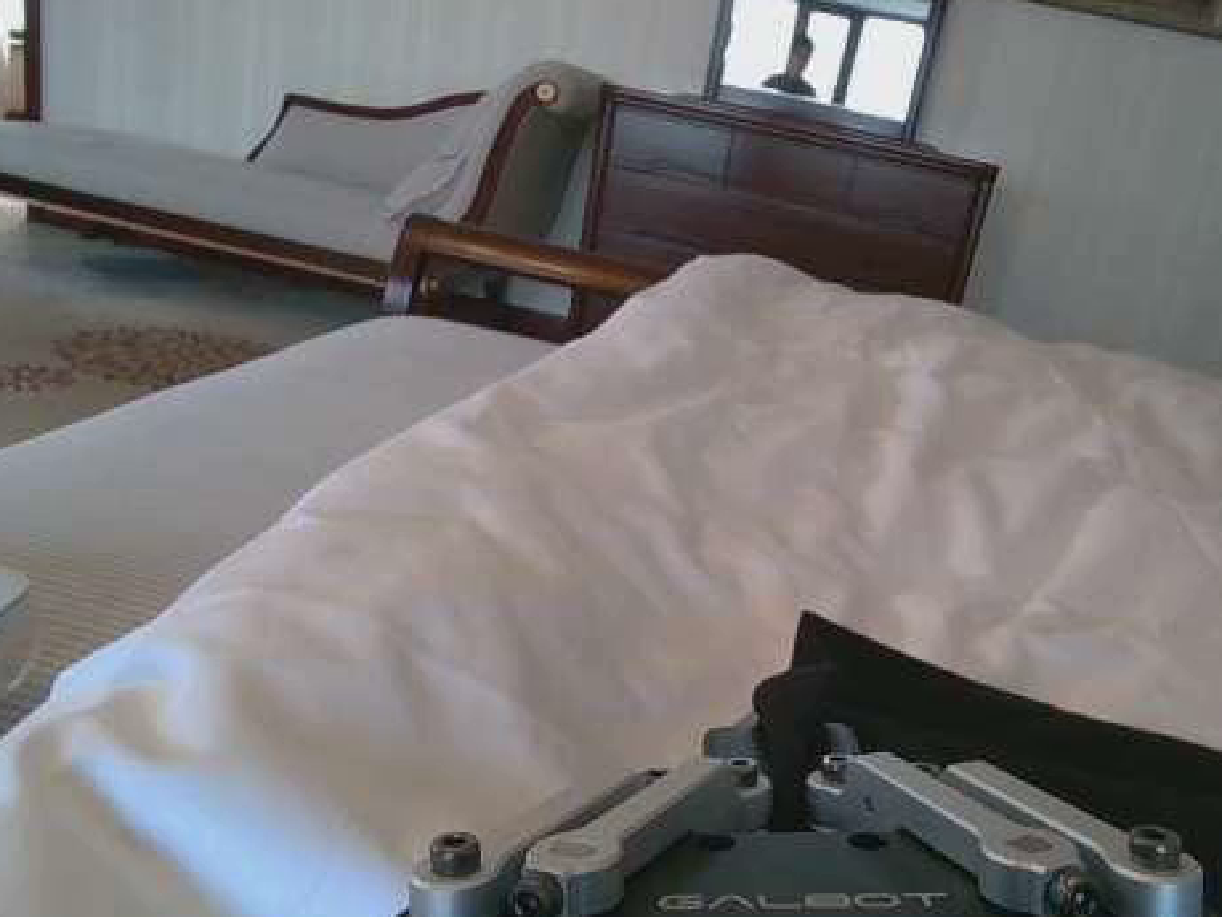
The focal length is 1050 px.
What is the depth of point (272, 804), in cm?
24.5
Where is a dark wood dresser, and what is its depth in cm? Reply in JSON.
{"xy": [694, 176], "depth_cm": 308.2}
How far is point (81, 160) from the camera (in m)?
3.002
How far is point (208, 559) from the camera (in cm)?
76.5
